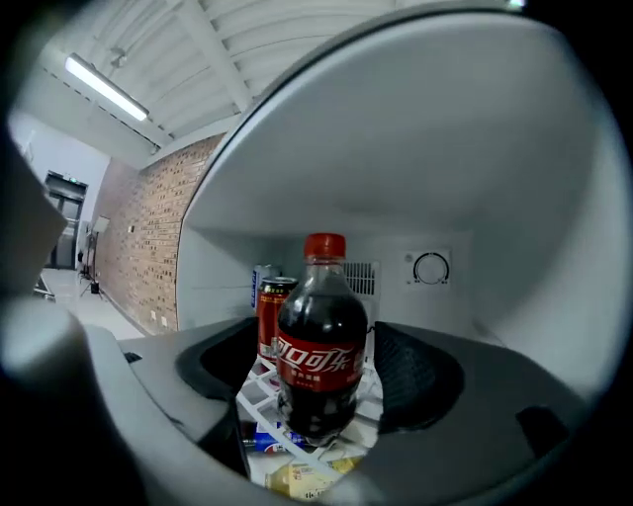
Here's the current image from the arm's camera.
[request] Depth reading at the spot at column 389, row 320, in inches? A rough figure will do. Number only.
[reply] 8
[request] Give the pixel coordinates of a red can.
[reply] column 273, row 310
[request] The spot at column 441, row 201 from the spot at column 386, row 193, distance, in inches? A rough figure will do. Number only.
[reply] 2
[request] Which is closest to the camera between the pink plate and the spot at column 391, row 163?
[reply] not found
